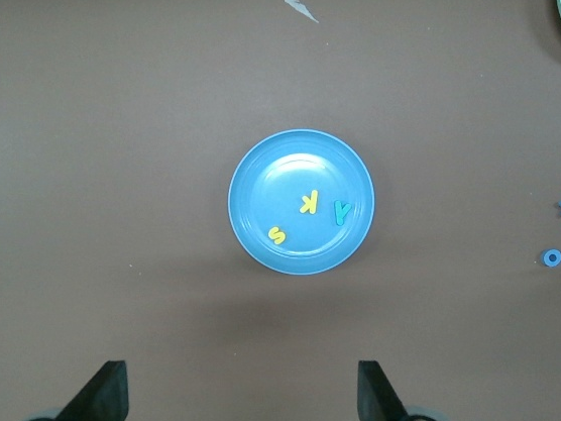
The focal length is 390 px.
> Work out how far the blue plate seen at (x=256, y=168) is from the camera's viewpoint. Answer in cm. Round it. Answer in a sentence.
The camera depth at the blue plate seen at (x=256, y=168) is 54 cm.
> Not the pixel distance, the real one: how far is pixel (x=212, y=307) from the blue plate seen at (x=256, y=168), in cm? Round it. Answer in a sentence.
Pixel (x=212, y=307) and the blue plate seen at (x=256, y=168) are 21 cm apart.
> From this vantage point, how far off is pixel (x=85, y=0), in cm? Round it. Tell me briefly.
The distance from the camera to pixel (x=85, y=0) is 52 cm.
> how about pixel (x=434, y=276), is it farther than 30 cm from the camera
yes
> What's the distance to pixel (x=505, y=343) from the camera position, in cm? Round it. Answer in a sentence.
The distance from the camera to pixel (x=505, y=343) comes out to 58 cm.
> How far is pixel (x=276, y=28) from me, looking through this camera, in cm? Round it. Answer in a sentence.
From the viewpoint of this photo, pixel (x=276, y=28) is 53 cm away.
